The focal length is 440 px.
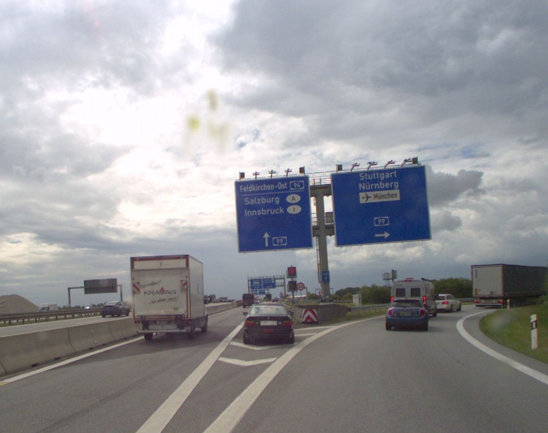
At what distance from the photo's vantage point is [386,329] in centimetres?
2049

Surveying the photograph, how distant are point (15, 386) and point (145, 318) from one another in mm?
7342

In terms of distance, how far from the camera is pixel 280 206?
115 feet

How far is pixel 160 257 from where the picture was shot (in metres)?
14.7

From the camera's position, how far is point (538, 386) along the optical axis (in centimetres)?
747

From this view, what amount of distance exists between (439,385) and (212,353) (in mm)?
6089

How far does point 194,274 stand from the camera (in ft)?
53.8

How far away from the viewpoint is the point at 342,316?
2778cm

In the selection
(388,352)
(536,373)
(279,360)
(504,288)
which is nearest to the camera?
(536,373)

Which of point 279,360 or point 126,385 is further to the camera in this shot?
point 279,360

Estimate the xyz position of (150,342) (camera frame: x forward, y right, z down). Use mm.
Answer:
(14785, -4468, 4420)

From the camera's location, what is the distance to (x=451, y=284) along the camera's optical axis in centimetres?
6453

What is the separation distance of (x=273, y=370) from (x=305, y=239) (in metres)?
25.9

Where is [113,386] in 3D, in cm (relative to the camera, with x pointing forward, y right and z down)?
(705, -284, 295)

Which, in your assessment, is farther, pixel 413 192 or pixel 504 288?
pixel 504 288

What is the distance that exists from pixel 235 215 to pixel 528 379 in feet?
90.7

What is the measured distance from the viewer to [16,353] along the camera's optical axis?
8927mm

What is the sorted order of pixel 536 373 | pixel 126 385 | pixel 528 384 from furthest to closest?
pixel 536 373 → pixel 528 384 → pixel 126 385

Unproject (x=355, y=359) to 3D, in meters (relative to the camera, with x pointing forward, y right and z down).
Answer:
(10.56, 1.91, 3.40)

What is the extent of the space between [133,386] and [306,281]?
34.4 meters

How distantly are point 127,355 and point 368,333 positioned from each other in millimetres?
10233

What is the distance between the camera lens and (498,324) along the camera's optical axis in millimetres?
21077

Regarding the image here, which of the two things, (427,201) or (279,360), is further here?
(427,201)
